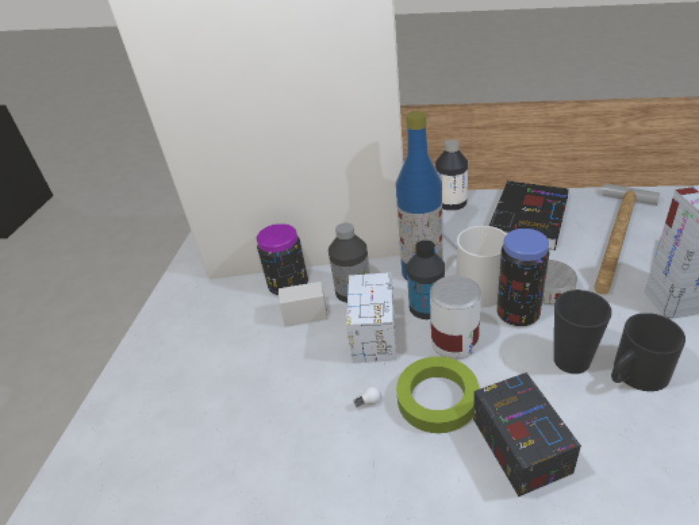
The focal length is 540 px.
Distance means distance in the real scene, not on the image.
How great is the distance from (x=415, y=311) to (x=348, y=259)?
0.141 meters

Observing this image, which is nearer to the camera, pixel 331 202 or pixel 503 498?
pixel 503 498

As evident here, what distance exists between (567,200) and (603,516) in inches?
27.19

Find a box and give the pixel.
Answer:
(371, 318)

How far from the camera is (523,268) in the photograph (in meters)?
0.760

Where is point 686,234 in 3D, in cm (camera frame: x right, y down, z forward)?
(48.8, -4.0, 73.1)

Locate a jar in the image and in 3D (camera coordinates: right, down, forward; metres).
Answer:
(281, 257), at (-0.110, -0.007, 0.909)

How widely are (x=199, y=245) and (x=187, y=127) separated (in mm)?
222

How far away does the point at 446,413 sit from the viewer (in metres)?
0.701

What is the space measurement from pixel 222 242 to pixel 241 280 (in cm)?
8.1

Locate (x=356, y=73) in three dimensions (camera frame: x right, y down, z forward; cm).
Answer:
(1.2, -28.4, 81.0)

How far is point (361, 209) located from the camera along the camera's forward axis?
956 mm

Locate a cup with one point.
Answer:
(573, 337)

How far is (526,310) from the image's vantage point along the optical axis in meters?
0.809

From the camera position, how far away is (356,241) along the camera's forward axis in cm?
88.0

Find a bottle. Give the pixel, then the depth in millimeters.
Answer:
(418, 194), 835 millimeters

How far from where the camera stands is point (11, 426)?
161.4cm

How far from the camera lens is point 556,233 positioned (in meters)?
0.980

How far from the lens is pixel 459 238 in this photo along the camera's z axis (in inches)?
34.04
